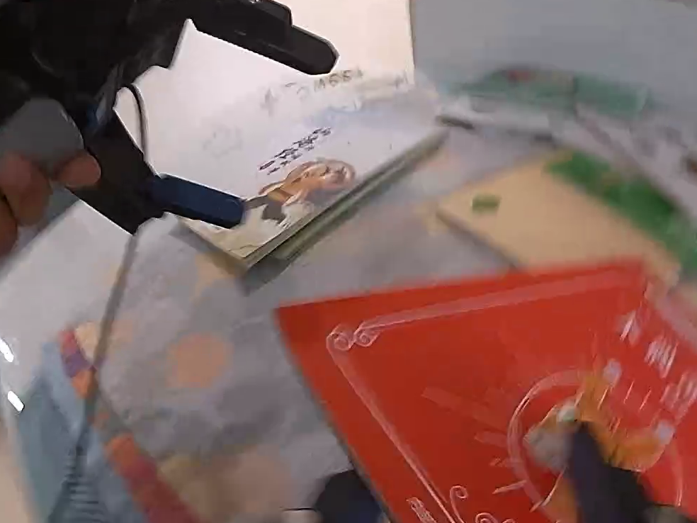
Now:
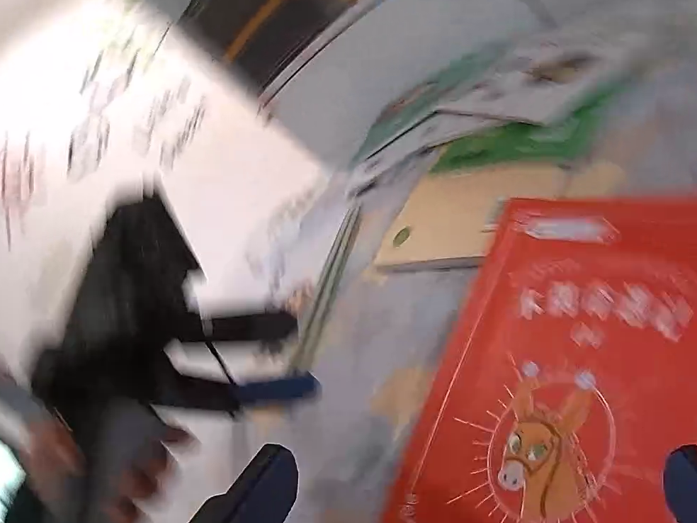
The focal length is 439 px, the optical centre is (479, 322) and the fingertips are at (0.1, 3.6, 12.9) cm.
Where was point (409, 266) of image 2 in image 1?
[480, 240]
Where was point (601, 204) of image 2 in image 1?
out of view
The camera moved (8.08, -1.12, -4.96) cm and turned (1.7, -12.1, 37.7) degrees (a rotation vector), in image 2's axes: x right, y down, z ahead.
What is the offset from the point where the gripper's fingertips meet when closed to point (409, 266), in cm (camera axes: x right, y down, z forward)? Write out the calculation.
Same point in image 1: (480, 240)
Lens distortion: small
With the camera's turn undone = (480, 240) rotated by (-1.7, 12.1, -37.7) degrees = (520, 239)
Shift in x = 520 - 409 = 111 px
Pixels from centre = 520 - 479 = 41 px
Depth = (focal length * move right - pixels from centre * move ahead) / shift = (439 * 8.08 - 41 * (-4.96)) / 111 = (3547.12 - (-203.36)) / 111 = 3750.48 / 111 = 33.8 cm
Right of the camera = (x - centre x) * depth / focal length = (409 - 479) * 33.8 / 439 = -5.4 cm
Down from the camera = (y - centre y) * depth / focal length = (266 - 322) * 33.8 / 439 = -4.3 cm
Offset = (right, down, depth) - fingertips = (-5.4, -4.3, 33.8) - (0.1, 3.6, 12.9) = (-5.5, -7.9, 20.9) cm
Would closing now pinch that exact spot? no
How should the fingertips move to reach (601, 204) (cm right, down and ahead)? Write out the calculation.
Same point in image 1: out of view, so can't triangulate
Depth by eye ≈ 25.4 cm
Right of the camera ≈ 7.5 cm
Down from the camera ≈ -7.2 cm
Offset = (right, down, depth) - fingertips = (7.5, -7.2, 25.4) - (0.1, 3.6, 12.9) = (7.4, -10.8, 12.5) cm
Would closing now pinch that exact spot? no
